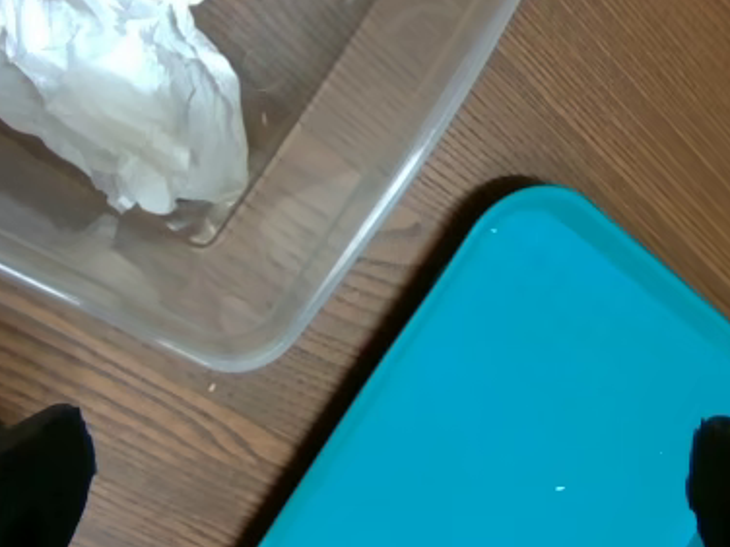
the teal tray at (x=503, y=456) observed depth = 34.7 cm
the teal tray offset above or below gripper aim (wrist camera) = down 19.9 cm
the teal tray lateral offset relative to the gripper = right 6.3 cm
